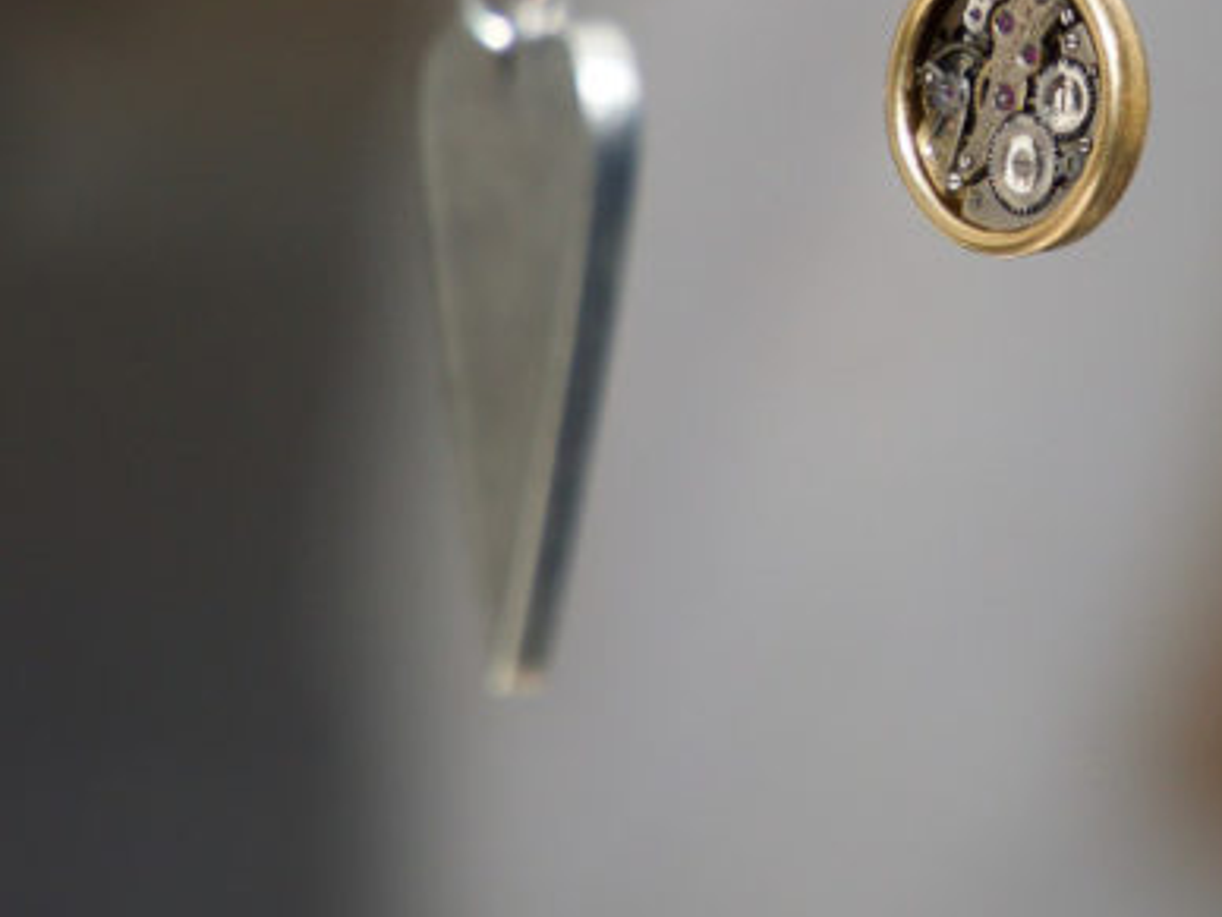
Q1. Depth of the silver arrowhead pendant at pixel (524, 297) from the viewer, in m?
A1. Roughly 0.21m.

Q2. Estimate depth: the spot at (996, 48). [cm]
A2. Roughly 19cm from the viewpoint.

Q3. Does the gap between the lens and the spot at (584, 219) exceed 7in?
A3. yes

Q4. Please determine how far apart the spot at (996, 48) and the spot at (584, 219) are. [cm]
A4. Roughly 3cm in a straight line.

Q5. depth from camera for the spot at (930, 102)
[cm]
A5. It's roughly 20cm from the lens.

